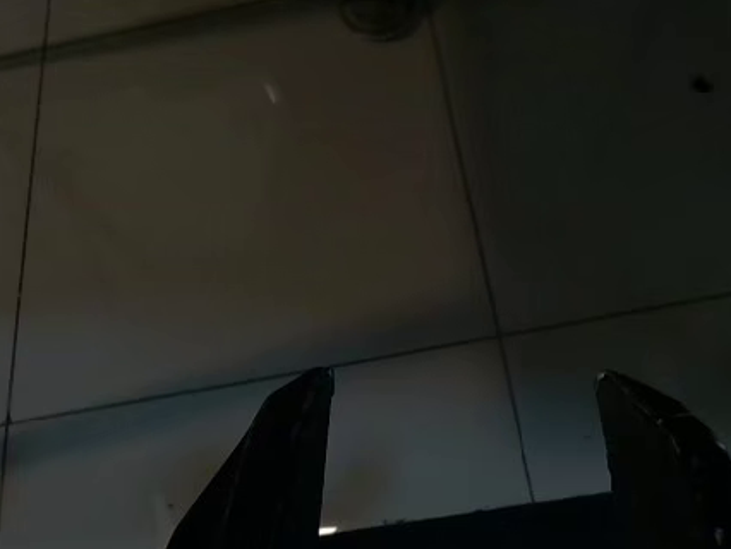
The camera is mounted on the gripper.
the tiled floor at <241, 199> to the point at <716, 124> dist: 0.595 meters
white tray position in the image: Not in view
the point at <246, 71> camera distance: 0.951 meters
